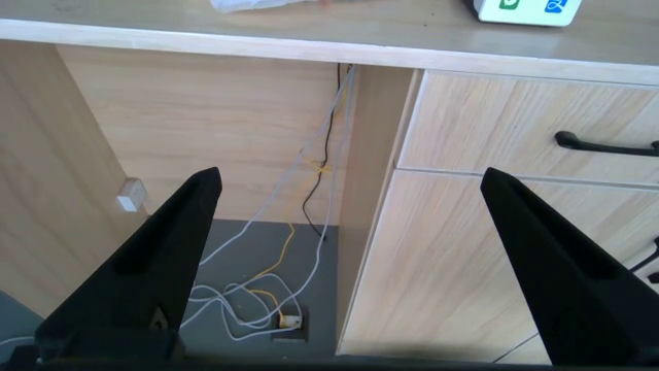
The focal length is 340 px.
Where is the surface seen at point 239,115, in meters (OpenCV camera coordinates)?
(-0.272, -0.227, 1.015)

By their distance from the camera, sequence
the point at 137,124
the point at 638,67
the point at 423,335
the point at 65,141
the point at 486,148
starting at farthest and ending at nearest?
the point at 137,124 → the point at 65,141 → the point at 423,335 → the point at 486,148 → the point at 638,67

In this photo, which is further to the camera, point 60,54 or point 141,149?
point 141,149

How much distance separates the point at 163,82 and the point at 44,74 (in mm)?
270

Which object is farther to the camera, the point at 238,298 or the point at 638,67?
the point at 238,298

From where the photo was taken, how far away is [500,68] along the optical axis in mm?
282

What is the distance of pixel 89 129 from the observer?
3.357ft

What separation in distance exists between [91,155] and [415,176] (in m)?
1.06

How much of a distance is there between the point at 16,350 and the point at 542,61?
4.835ft

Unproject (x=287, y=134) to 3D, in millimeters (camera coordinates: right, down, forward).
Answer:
(-134, -180, 1059)

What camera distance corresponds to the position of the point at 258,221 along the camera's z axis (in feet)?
4.59

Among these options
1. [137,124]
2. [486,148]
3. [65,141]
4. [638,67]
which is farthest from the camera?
[137,124]

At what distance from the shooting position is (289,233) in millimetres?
1363

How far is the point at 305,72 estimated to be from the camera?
2.950 ft

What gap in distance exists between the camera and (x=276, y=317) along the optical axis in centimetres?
116.6

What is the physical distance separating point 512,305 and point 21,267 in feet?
3.70

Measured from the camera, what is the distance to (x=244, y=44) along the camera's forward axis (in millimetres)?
272

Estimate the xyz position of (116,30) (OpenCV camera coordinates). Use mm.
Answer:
(-168, -128, 268)

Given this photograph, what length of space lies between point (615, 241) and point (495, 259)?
0.15 meters

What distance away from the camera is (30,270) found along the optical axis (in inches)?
34.48

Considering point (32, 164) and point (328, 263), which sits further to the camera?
point (328, 263)

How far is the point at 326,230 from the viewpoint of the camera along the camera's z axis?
1.38 meters

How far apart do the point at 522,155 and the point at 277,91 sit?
0.72 m
